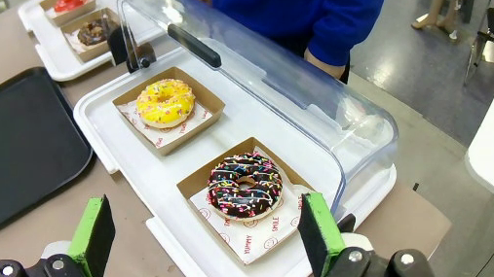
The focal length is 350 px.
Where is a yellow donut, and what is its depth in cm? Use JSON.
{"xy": [166, 101], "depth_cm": 55.2}
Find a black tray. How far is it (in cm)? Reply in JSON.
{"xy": [19, 145], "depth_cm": 54.2}
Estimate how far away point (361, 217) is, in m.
0.40
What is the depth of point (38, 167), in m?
0.51
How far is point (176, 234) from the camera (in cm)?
41.9
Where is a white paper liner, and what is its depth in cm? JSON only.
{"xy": [250, 239], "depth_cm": 40.4}
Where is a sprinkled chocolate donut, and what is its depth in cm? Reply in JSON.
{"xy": [252, 201], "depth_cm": 41.0}
